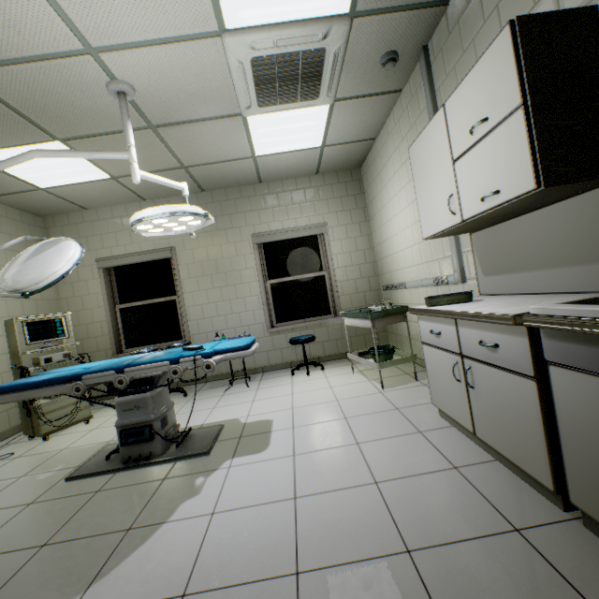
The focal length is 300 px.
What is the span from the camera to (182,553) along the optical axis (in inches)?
60.2

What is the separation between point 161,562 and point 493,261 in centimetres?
287

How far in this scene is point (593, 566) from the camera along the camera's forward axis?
1.14 metres

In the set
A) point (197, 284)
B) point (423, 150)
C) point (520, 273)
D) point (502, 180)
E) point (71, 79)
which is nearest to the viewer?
point (502, 180)

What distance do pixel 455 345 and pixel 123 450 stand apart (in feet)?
9.23

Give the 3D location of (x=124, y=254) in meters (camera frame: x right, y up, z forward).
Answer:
(-3.05, 0.79, 5.20)

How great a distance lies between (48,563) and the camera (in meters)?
1.61

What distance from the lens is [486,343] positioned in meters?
1.69

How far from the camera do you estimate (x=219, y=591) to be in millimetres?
1292

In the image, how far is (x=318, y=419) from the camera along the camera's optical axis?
9.49ft

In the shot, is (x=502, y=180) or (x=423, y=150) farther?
(x=423, y=150)

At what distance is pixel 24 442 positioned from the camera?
367 cm

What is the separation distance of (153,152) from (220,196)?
1591 mm

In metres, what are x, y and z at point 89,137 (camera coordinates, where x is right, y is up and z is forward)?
(-2.30, 1.77, 3.27)

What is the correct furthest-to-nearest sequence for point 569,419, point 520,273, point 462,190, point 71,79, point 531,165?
point 71,79 > point 520,273 > point 462,190 > point 531,165 > point 569,419

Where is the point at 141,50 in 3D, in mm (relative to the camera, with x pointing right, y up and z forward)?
(-1225, 1937, 2326)

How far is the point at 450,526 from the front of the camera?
142 cm

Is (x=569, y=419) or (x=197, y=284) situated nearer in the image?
(x=569, y=419)

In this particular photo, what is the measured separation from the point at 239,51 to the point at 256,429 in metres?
3.29

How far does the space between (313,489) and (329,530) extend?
13.9 inches

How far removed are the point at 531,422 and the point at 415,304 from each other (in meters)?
2.63

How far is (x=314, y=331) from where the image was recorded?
17.5 feet

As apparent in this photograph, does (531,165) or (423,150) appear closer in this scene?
(531,165)
